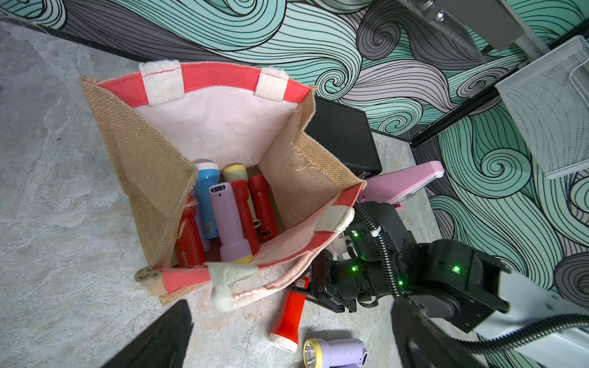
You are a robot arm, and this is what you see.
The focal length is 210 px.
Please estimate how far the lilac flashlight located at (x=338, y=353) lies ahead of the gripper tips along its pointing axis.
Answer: Roughly 14.0 centimeters
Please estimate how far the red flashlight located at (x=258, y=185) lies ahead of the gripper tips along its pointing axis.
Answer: Roughly 30.3 centimeters
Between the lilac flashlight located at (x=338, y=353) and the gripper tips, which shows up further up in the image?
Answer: The gripper tips
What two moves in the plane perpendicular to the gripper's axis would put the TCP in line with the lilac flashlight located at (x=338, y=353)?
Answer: 8.5 centimeters to the right; 32.3 centimeters down
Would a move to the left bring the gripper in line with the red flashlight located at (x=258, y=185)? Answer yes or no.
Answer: Yes
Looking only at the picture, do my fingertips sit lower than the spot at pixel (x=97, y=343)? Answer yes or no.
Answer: No
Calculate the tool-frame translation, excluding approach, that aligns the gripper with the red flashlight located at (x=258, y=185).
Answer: 6.3 centimeters to the left; 9.3 centimeters down
